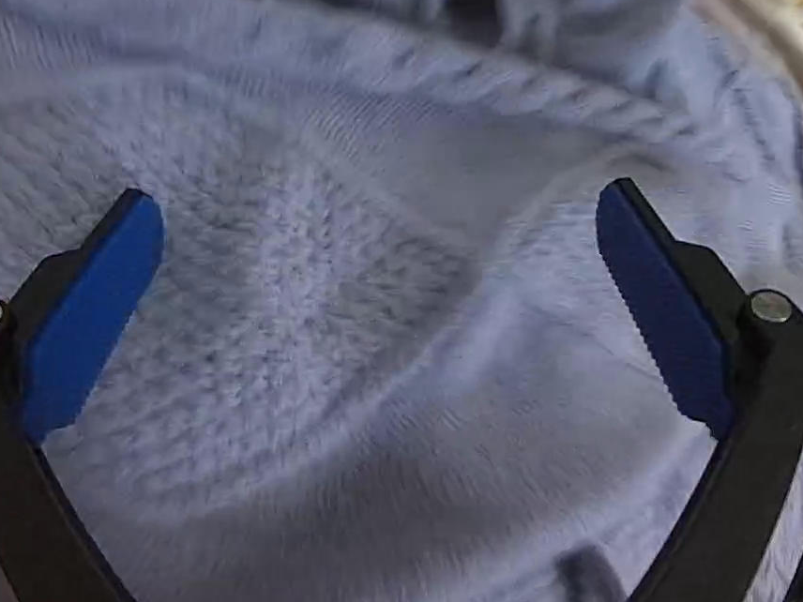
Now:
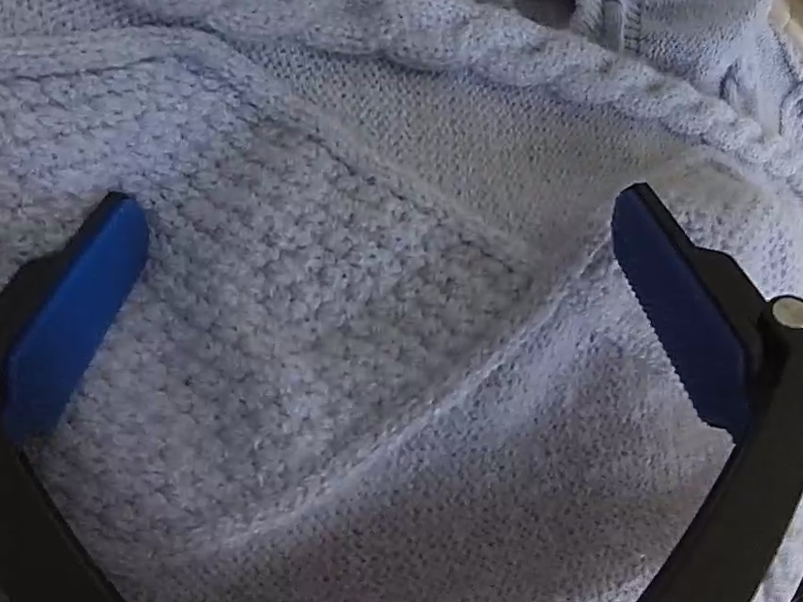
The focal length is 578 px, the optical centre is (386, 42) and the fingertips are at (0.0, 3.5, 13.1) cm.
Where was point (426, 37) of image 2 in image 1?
[375, 67]
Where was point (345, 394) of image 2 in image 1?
[335, 364]
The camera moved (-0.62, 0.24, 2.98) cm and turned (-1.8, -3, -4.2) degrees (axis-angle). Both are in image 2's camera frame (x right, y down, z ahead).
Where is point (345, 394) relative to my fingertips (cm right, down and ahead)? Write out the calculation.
In image 1: (335, 364)
Lens distortion: too large to triangulate
Depth ≈ 8.9 cm
Right of the camera ≈ -0.7 cm
Down from the camera ≈ 6.3 cm
From the fingertips = (right, down, depth) - fingertips = (-0.7, 6.3, 8.9) - (0.0, 3.5, 13.1) = (-0.7, 2.8, -4.2) cm
Is that point where the fingertips would close? maybe
